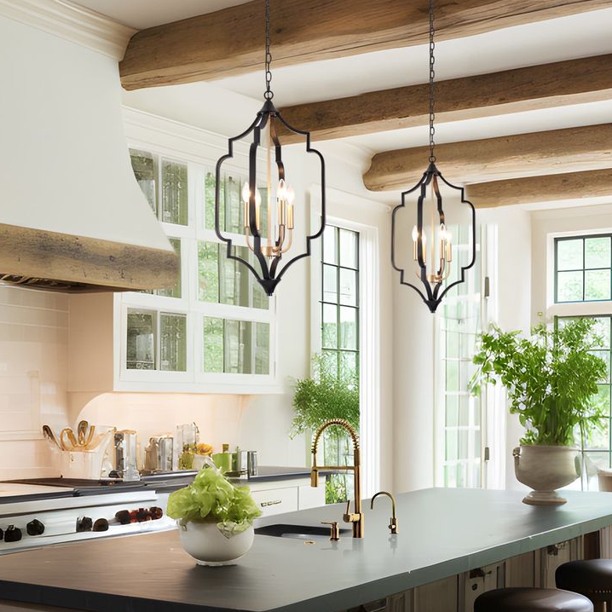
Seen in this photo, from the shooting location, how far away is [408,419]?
7.83m

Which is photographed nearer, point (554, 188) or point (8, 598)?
point (8, 598)

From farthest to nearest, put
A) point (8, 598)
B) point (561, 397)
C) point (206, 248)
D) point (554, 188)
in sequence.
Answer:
point (554, 188)
point (206, 248)
point (561, 397)
point (8, 598)

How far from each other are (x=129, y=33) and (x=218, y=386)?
6.18 ft

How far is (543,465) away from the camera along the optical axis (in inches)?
163

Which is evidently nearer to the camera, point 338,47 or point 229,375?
point 338,47

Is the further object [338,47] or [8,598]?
[338,47]

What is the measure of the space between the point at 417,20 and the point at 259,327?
230 cm

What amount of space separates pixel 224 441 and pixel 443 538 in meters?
2.93

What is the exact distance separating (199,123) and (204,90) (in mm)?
198

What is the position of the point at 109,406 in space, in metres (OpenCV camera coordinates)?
(-1.00, 0.51, 5.09)

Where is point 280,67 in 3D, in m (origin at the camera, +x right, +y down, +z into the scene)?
(-0.13, -1.22, 5.10)

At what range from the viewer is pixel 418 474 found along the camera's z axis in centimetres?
777

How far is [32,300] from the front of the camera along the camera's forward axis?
4.80 metres

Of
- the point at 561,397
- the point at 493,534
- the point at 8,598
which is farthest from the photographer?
the point at 561,397

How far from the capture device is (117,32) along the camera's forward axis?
15.6 feet

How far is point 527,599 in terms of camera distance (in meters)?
3.01

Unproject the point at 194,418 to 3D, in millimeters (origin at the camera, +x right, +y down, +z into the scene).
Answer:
(-632, 641, 5659)

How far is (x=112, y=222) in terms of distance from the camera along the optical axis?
14.8 ft

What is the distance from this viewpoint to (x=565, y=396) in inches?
165

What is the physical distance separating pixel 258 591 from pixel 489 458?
6401 millimetres

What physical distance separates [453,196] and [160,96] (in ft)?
11.1

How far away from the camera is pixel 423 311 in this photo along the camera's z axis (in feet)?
25.9
